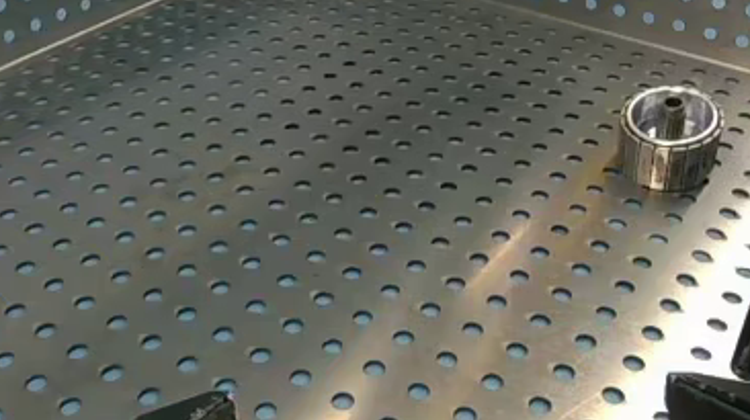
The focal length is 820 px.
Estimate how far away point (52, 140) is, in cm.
33.9
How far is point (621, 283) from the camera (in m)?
0.271
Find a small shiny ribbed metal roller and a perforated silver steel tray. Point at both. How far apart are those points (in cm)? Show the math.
Small shiny ribbed metal roller: at (669, 123), depth ≈ 30.2 cm
Perforated silver steel tray: at (273, 144), depth ≈ 33.6 cm
Offset in the image plane ≈ 15.2 cm
Depth offset = 33.6 - 30.2 = 3.4 cm
Total distance = √(offset in the image plane² + depth offset²) = √(15.2² + 3.4²) = 15.6 cm
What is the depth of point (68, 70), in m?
0.386
